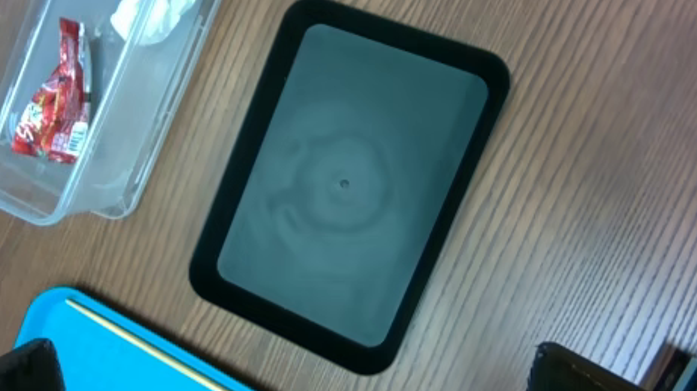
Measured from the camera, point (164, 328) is 45.8 cm away.
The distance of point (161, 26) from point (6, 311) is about 34.3 cm.
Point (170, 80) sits 44.1 cm from the camera.
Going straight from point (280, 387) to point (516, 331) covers 21.0 cm.
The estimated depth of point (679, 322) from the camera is 40.6 cm.
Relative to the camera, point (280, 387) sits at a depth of 44.6 cm.
